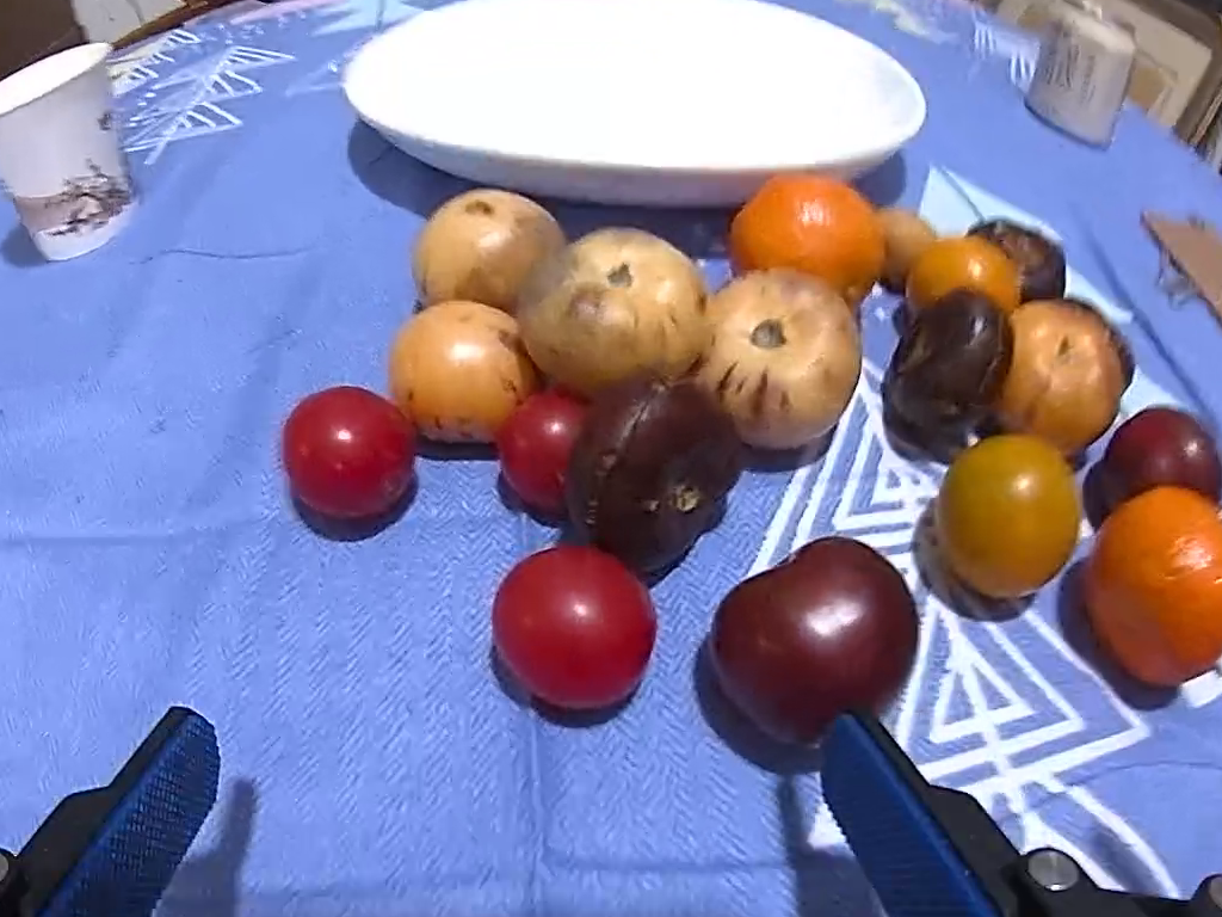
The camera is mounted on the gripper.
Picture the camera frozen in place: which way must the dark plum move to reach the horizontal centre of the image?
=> Left.
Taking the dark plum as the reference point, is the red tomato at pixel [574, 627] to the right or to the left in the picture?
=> Left.
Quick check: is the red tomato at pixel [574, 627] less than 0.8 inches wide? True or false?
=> False.
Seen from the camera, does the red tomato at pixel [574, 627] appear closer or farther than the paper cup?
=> Closer.
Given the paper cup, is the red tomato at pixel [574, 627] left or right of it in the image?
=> Right.
